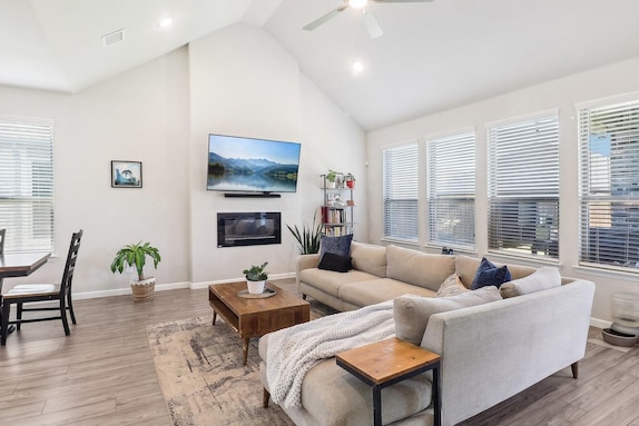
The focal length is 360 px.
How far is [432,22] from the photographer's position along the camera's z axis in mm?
4322

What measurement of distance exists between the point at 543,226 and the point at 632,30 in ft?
7.02

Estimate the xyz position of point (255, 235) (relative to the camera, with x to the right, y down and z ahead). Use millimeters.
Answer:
(-1093, 387, 6260)

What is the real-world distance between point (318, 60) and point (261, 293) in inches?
167

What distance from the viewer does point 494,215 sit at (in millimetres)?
4969

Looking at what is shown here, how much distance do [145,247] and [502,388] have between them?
477 cm

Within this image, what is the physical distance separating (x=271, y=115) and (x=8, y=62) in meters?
3.41

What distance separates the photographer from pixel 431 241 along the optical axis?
6.04 m

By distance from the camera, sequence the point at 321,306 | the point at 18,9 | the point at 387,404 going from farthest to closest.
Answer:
1. the point at 321,306
2. the point at 18,9
3. the point at 387,404

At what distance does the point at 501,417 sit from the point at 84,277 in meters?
5.48

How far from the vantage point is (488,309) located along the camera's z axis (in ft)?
6.58

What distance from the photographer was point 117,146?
5472mm

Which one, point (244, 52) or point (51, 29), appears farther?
point (244, 52)

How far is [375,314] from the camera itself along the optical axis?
2.47 meters

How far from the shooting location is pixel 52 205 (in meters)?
5.11

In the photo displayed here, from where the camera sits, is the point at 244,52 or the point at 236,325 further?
the point at 244,52

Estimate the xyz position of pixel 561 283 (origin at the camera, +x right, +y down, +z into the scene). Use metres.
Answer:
(1.87, 0.54, 2.74)

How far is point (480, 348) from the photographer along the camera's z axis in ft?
6.47

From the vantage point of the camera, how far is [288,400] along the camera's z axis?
1.89m

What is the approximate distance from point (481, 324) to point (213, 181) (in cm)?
466

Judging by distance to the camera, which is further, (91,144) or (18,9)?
(91,144)

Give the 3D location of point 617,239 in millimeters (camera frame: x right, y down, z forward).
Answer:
(3138, 283, 3733)

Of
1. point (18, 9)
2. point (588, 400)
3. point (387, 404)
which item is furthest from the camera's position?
point (18, 9)
